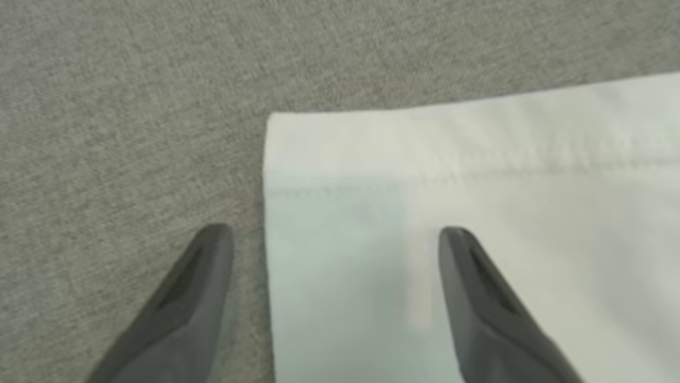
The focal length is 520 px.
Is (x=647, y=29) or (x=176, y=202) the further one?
(x=647, y=29)

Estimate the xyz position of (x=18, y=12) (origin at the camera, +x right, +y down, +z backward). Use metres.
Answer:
(-0.083, -0.046, -0.131)

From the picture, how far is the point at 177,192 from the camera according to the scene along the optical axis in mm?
116

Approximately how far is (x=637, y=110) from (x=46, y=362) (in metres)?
0.147

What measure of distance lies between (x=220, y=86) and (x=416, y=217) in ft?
0.185

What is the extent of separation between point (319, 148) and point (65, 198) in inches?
2.31

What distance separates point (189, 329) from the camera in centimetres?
7.7

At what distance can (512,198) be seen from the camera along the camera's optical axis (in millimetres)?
123

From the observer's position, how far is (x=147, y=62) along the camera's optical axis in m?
0.127

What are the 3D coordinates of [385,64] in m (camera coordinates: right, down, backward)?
(0.011, -0.032, -0.131)

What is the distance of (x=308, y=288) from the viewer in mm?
112

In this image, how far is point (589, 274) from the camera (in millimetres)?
122

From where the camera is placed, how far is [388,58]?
0.131m

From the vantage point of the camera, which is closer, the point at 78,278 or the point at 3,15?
the point at 78,278

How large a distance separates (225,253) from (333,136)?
4.0 cm

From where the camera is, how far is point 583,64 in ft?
0.442

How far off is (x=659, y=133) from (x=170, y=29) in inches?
4.87

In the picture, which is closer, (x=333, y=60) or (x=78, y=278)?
(x=78, y=278)

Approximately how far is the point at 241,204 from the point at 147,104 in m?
0.034

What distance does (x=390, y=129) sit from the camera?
0.405 ft

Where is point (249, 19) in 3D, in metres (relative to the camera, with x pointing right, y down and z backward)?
(-0.023, -0.044, -0.133)
